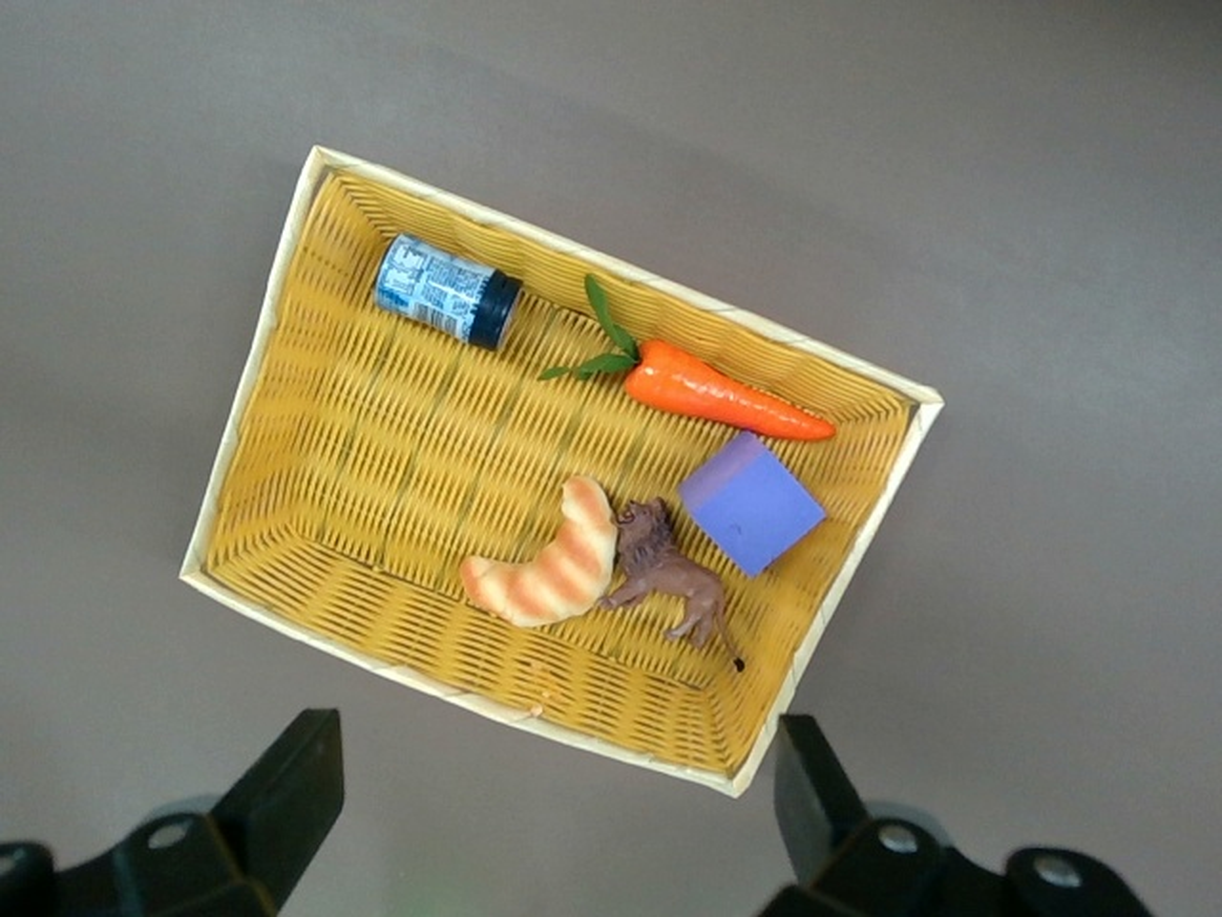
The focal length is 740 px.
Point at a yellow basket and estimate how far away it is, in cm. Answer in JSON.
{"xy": [392, 449], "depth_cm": 50.4}
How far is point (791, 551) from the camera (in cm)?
50.5
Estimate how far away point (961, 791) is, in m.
0.559
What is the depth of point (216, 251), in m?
0.481
